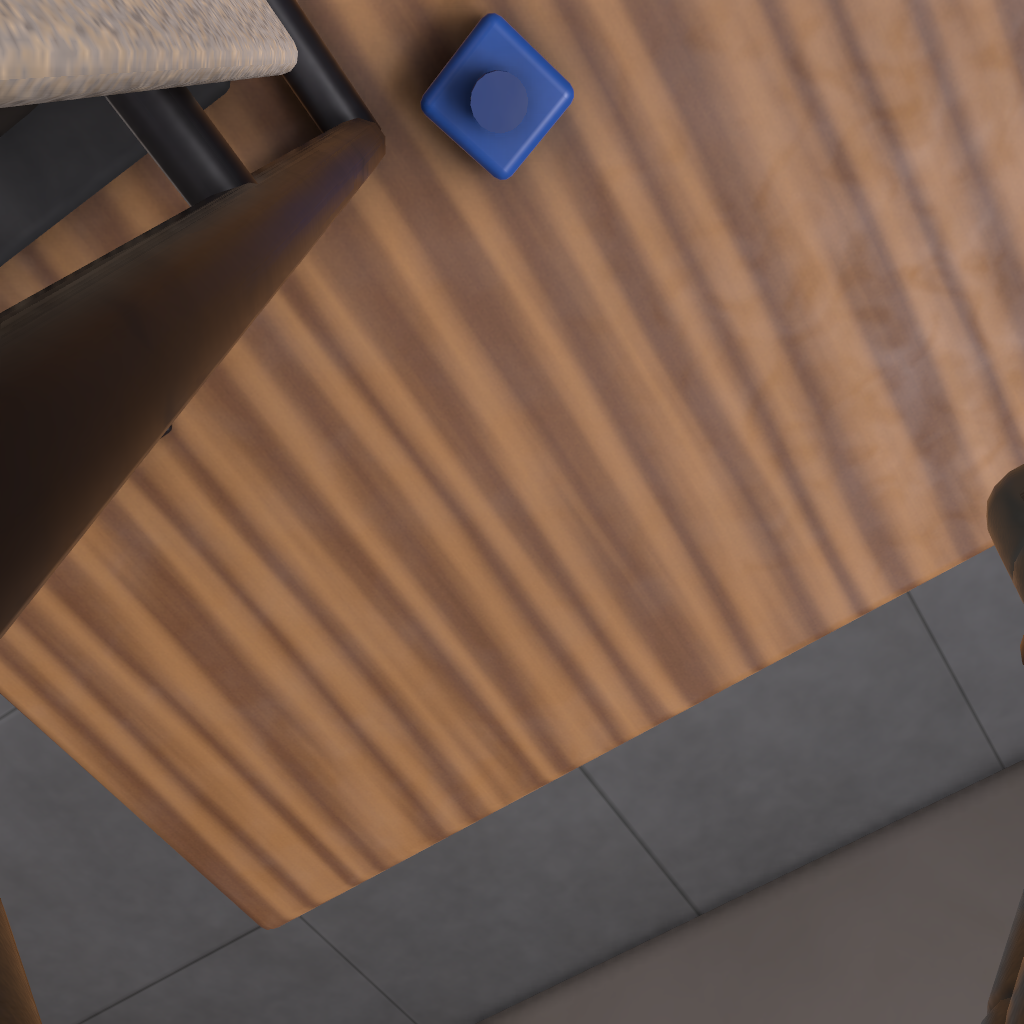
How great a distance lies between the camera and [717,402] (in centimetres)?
52.2

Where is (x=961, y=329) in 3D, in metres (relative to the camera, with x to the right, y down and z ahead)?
(0.239, -0.097, 0.510)

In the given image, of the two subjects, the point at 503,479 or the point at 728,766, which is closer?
the point at 503,479

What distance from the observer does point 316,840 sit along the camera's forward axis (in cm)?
64.5

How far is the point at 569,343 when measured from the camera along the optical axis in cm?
50.4

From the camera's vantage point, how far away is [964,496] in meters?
0.55

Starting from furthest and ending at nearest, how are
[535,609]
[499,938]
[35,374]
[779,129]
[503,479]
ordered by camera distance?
[499,938]
[535,609]
[503,479]
[779,129]
[35,374]

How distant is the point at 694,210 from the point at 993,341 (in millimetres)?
181

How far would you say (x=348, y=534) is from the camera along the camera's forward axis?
1.795 ft

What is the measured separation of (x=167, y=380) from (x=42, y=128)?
14.84 inches

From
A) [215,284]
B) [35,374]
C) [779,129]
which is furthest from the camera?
[779,129]

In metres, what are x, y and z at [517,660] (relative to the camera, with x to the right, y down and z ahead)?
(0.003, 0.091, 0.589)

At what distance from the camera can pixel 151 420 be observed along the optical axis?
11.6cm

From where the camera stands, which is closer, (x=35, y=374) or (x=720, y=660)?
(x=35, y=374)

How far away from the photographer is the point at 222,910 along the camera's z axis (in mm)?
1731

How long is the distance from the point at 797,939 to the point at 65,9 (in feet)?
5.87

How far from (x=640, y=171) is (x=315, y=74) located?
159 millimetres

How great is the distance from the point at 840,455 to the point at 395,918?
150.0 cm

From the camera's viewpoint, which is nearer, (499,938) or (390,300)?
(390,300)

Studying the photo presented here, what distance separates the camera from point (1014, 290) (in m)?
0.50

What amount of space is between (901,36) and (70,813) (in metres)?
1.66

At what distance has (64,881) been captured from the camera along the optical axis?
168.5cm

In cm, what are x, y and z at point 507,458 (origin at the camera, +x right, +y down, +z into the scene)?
(-0.2, -3.0, 53.1)
